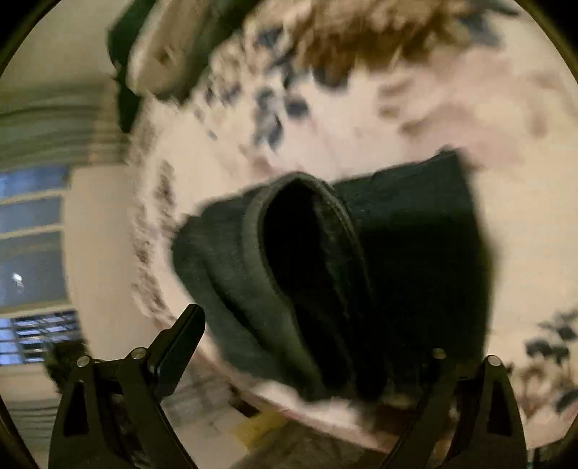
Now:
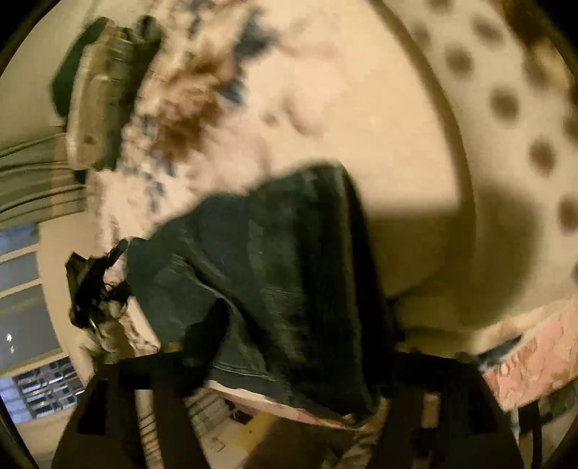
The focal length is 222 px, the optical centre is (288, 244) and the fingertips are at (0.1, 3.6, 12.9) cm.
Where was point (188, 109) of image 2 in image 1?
[379, 17]
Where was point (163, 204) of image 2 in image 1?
[292, 133]
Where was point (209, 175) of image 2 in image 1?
[415, 112]
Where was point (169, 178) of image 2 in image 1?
[318, 94]
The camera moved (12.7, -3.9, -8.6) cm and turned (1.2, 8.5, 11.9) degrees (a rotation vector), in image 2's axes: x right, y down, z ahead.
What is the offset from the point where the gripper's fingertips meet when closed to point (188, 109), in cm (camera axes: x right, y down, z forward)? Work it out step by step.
In image 1: (379, 17)
Lens distortion: too large to triangulate
Depth ≈ 20.4 cm
Right of the camera ≈ -11.7 cm
Down from the camera ≈ -15.7 cm
From the fingertips = (right, down, depth) − fingertips = (-11.7, -15.7, 20.4) − (0.1, 3.6, 12.9) = (-11.8, -19.3, 7.5) cm
Between the fingers? no
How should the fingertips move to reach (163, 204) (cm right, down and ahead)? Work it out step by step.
In image 1: (292, 133)
Lens distortion: too large to triangulate
Depth ≈ 26.4 cm
Right of the camera ≈ -17.0 cm
Down from the camera ≈ -5.5 cm
From the fingertips = (right, down, depth) − fingertips = (-17.0, -5.5, 26.4) − (0.1, 3.6, 12.9) = (-17.1, -9.1, 13.5) cm
Between the fingers? no
